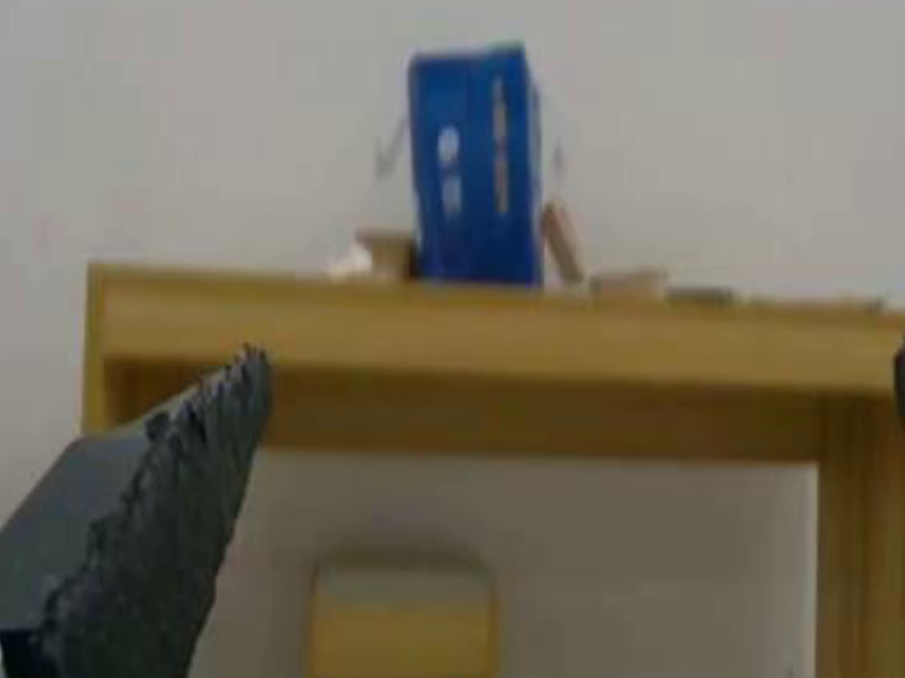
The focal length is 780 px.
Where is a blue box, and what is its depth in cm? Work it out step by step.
Position in the image: (474, 189)
Opposite edges: (411, 168), (537, 165)
Apparent size = sqrt((537 - 411)^2 + (168 - 165)^2) = 126 px
Real size ≈ 22.0 cm
Depth = focal length * real size / apparent size = 780 * 22.0 / 126 = 136.2 cm
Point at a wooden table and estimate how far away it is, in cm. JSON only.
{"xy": [508, 331], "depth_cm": 126.2}
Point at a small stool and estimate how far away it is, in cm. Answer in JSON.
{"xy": [403, 642], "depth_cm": 137.4}
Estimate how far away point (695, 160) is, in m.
1.76
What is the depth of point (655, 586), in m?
1.73
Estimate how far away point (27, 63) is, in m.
1.59
